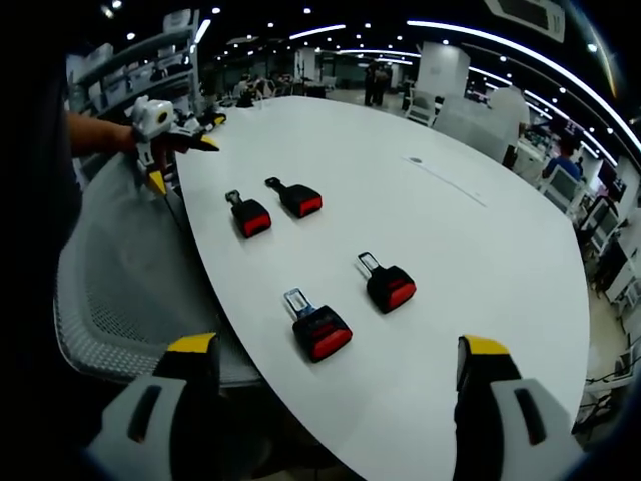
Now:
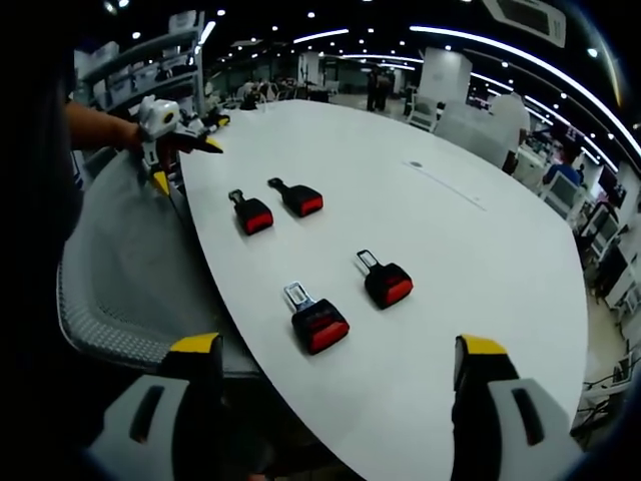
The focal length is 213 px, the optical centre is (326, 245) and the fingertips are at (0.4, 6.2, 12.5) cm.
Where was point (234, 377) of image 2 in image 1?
[236, 386]
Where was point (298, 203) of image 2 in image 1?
[297, 204]
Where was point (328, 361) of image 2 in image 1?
[330, 368]
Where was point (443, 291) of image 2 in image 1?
[445, 292]
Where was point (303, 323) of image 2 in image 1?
[305, 330]
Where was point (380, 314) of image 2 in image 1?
[382, 318]
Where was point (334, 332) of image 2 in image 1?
[336, 339]
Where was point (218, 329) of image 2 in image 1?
[217, 332]
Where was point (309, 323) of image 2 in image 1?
[311, 330]
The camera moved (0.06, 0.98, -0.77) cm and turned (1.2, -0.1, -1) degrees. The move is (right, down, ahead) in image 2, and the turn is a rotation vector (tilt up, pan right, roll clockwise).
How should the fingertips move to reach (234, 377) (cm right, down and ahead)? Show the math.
Same point in image 1: (236, 386)
Lens distortion: too large to triangulate
Estimated depth ≈ 17.6 cm
Right of the camera ≈ -9.6 cm
Down from the camera ≈ 13.8 cm
Offset = (right, down, depth) - fingertips = (-9.6, 13.8, 17.6) - (0.4, 6.2, 12.5) = (-10.0, 7.6, 5.1) cm
Between the fingers? no
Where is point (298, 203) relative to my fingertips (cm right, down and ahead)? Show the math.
Same point in image 1: (297, 204)
Lens distortion: small
With the camera's turn undone = (297, 204) rotated by (-1.2, 0.1, 1) degrees = (298, 208)
Shift in y = 208 - 203 = 5 px, too small to triangulate
Estimated depth ≈ 34.8 cm
Right of the camera = (x - centre x) × depth / focal length = (298 - 326) × 34.8 / 213 = -4.6 cm
Down from the camera = (y - centre y) × depth / focal length = (203 - 245) × 34.8 / 213 = -6.9 cm
Offset = (right, down, depth) - fingertips = (-4.6, -6.9, 34.8) - (0.4, 6.2, 12.5) = (-5.0, -13.1, 22.3) cm
Between the fingers? no
